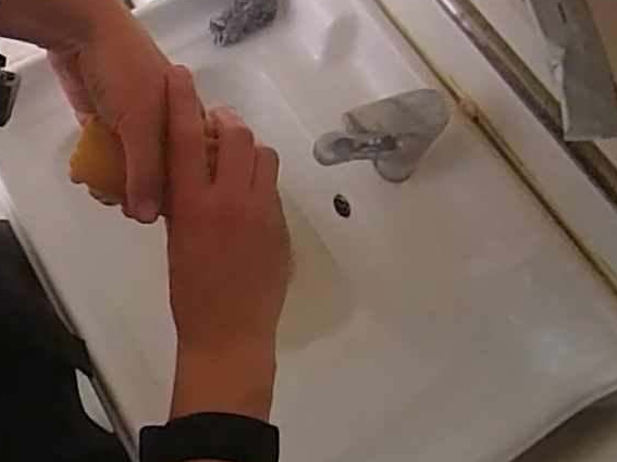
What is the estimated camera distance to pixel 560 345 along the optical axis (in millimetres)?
721

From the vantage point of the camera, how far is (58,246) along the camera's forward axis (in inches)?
28.65

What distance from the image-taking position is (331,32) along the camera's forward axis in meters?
0.790

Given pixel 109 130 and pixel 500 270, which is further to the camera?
pixel 500 270

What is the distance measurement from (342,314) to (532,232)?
0.216 m

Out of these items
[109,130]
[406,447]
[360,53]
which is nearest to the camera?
[109,130]

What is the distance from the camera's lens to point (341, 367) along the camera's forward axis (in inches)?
29.86

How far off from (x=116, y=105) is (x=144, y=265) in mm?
356

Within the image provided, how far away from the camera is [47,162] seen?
0.743 m

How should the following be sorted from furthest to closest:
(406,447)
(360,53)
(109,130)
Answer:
(360,53), (406,447), (109,130)

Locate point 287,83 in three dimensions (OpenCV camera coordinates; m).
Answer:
(-0.025, -0.174, 0.801)

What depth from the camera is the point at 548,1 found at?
44.5 cm

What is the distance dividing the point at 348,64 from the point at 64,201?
0.359 meters

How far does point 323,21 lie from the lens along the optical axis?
791mm

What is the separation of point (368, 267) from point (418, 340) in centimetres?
9.4

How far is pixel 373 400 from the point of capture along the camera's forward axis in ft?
2.406

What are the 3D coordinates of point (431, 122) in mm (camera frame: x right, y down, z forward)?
(111, -101, 652)

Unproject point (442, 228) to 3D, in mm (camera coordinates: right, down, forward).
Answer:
(140, -4, 773)

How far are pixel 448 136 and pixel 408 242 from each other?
0.405ft

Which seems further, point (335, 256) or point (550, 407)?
point (335, 256)

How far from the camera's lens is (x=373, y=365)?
757 millimetres

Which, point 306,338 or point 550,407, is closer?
point 550,407

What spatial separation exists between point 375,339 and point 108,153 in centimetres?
44.5
